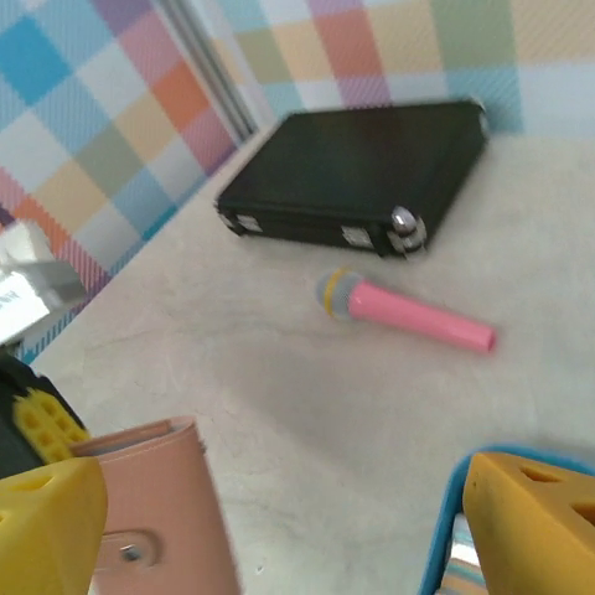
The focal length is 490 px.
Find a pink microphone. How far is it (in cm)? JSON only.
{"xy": [347, 296], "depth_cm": 46.8}
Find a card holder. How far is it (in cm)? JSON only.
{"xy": [165, 546], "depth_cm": 24.7}
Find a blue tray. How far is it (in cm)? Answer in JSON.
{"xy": [451, 501], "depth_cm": 31.6}
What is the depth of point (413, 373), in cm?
43.3
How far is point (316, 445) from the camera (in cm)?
42.9
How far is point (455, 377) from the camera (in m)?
0.412
